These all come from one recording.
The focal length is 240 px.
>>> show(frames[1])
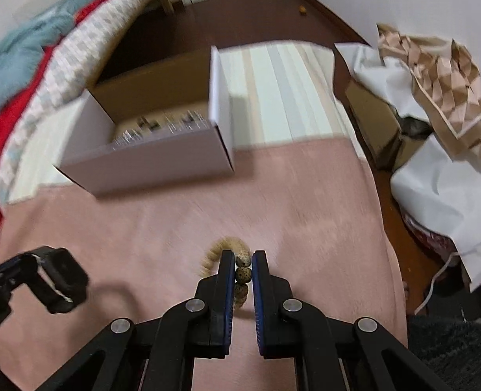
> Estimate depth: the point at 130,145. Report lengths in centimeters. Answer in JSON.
{"answer_cm": 18.9}
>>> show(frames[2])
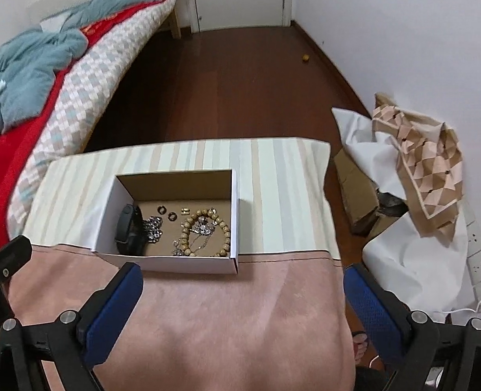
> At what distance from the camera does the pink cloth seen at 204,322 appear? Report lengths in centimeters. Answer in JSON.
{"answer_cm": 27.8}
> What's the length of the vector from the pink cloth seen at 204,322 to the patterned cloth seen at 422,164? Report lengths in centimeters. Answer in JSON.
{"answer_cm": 71.4}
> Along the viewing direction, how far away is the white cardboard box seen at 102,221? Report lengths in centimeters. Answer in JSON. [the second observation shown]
{"answer_cm": 28.4}
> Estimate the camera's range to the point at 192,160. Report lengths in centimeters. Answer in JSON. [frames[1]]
{"answer_cm": 21.7}
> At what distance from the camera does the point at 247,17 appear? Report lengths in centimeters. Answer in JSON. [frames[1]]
{"answer_cm": 132.2}
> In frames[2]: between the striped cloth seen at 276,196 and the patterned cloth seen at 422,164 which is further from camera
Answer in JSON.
{"answer": "patterned cloth"}
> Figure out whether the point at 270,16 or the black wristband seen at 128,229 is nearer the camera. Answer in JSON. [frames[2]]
{"answer": "black wristband seen at 128,229"}
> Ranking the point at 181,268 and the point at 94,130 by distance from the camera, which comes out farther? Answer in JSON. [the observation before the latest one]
{"answer": "point at 94,130"}
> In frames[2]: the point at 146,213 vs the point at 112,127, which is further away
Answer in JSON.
{"answer": "point at 112,127"}
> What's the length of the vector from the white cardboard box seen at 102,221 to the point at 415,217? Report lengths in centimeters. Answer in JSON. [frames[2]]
{"answer_cm": 73.8}
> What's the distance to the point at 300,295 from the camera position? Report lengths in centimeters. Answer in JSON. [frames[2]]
{"answer_cm": 29.1}
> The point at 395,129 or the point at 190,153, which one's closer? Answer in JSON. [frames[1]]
{"answer": "point at 190,153"}
